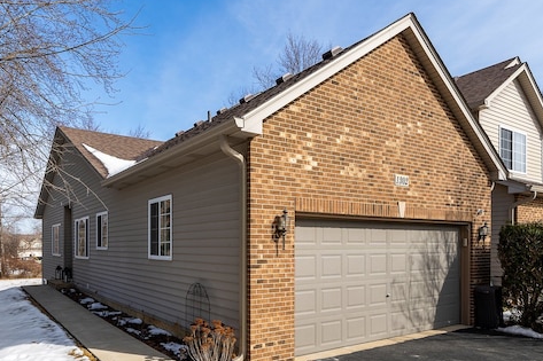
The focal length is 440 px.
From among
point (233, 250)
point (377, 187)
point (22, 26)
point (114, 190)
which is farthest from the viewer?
point (114, 190)

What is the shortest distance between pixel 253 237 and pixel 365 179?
8.57 feet

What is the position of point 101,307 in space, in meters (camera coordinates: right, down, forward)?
(-4.80, 3.61, 12.60)

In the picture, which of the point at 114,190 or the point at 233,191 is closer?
the point at 233,191

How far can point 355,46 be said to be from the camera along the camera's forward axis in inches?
310

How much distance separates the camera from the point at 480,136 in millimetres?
9648

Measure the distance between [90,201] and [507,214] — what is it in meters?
13.2

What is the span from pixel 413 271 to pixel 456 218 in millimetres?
1577

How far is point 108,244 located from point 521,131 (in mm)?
14689

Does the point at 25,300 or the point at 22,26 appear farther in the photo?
the point at 25,300

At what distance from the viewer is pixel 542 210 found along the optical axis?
13345mm

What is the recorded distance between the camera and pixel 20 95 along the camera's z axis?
5.95 meters

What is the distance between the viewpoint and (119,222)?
12230 mm

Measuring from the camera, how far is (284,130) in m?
6.87

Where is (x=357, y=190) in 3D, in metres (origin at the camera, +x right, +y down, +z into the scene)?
(1.53, 0.18, 7.73)

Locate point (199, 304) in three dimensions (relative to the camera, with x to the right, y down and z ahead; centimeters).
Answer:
(-127, 219, 782)

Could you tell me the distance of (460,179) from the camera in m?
9.56

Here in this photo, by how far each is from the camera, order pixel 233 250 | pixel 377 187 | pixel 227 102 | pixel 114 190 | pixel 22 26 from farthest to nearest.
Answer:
pixel 227 102 → pixel 114 190 → pixel 377 187 → pixel 233 250 → pixel 22 26

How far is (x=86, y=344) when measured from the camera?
320 inches

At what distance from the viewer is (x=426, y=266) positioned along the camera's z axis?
912 centimetres

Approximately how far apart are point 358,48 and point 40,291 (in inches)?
585

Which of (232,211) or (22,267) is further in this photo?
(22,267)

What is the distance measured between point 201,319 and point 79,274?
1092cm
